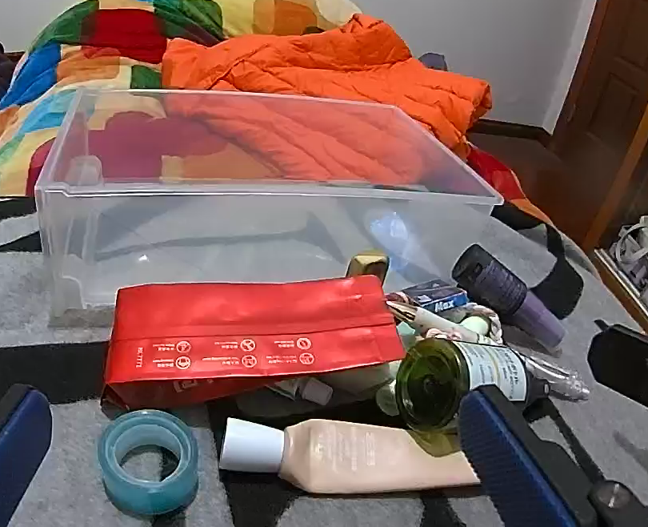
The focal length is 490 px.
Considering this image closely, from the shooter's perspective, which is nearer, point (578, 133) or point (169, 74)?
point (169, 74)

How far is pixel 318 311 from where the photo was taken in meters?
0.219

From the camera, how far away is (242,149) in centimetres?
37.6

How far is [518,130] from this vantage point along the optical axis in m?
2.453

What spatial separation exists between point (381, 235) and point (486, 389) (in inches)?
6.74

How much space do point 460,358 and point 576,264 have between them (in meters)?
0.272

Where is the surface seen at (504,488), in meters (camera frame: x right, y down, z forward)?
(0.038, 0.045, 0.088)

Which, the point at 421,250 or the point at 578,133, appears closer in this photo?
the point at 421,250

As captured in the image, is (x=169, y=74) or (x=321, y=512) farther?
(x=169, y=74)

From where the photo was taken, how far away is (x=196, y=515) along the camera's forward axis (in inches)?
6.45

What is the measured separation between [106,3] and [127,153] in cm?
63.9

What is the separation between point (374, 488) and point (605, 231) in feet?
5.286

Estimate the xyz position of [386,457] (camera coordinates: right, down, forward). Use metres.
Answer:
(0.028, 0.080, 0.193)

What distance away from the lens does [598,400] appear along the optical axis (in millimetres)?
263

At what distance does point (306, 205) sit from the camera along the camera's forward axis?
243 millimetres

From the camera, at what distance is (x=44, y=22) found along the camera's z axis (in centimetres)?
140.1

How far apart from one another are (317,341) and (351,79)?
1.858 ft

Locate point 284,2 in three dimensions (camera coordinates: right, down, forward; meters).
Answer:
(-0.067, -0.528, 0.899)

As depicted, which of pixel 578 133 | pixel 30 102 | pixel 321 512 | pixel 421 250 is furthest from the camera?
pixel 578 133

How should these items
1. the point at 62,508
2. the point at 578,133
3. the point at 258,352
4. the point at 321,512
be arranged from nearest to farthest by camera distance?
the point at 62,508 → the point at 321,512 → the point at 258,352 → the point at 578,133

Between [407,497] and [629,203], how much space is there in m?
1.617

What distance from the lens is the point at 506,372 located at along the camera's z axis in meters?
0.203

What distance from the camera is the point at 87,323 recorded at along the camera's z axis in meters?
0.232
